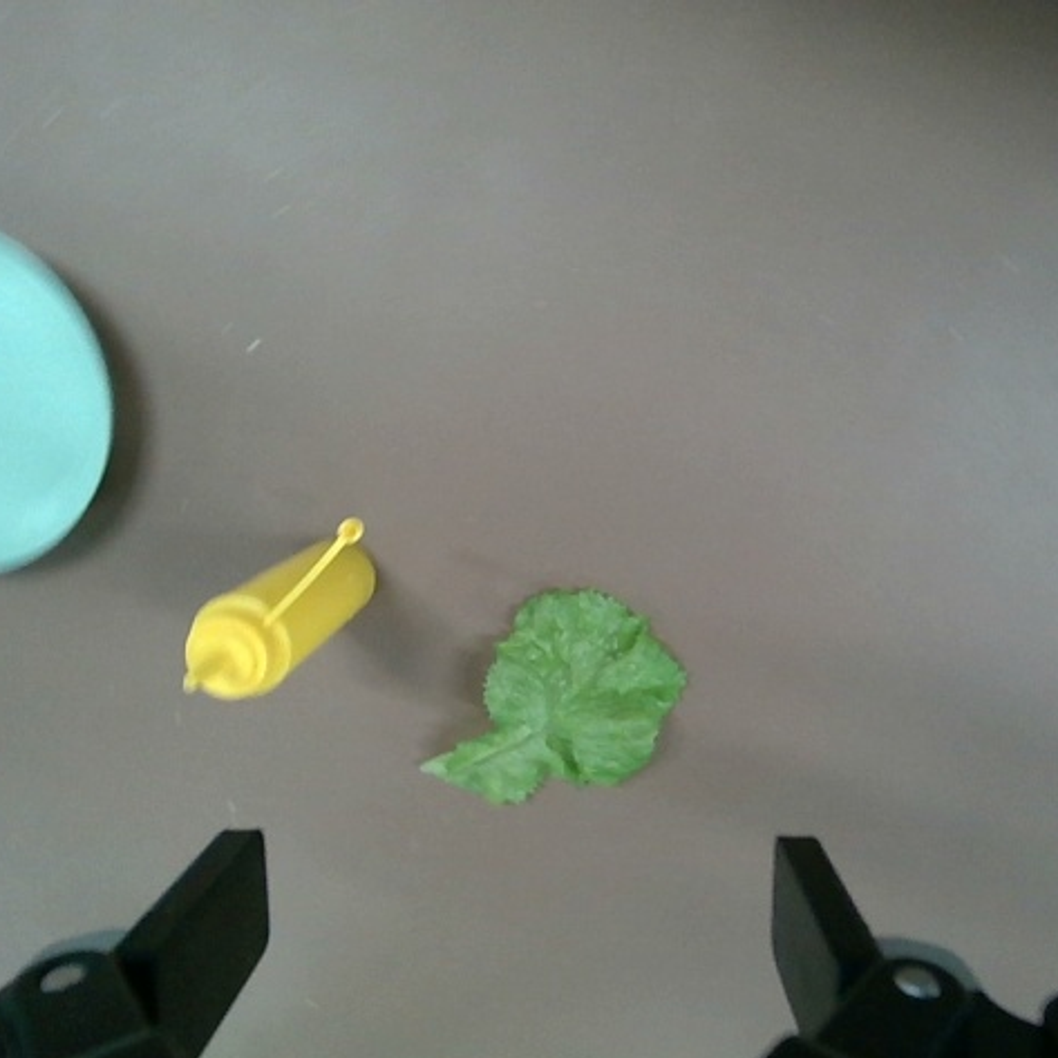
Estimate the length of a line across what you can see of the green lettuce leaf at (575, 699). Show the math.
Actual span ≈ 14.2 cm
Opposite edges: (512, 801), (630, 611)
Apparent span = sqrt((630 - 512)^2 + (801 - 611)^2) = 224 px
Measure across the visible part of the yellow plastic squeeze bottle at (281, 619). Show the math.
Actual span ≈ 4.6 cm
Opposite edges: (257, 578), (305, 659)
Apparent span = sqrt((305 - 257)^2 + (659 - 578)^2) = 94 px
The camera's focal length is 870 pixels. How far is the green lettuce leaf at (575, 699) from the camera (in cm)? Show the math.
Depth = focal length * actual span / apparent span = 870 * 14.2 / 224 = 55.2 cm
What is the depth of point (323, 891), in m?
0.57
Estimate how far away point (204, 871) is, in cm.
13.2
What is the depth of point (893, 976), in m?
0.10
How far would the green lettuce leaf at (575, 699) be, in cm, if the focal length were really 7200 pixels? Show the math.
Depth = focal length * actual span / apparent span = 7200 * 14.2 / 224 = 456.4 cm
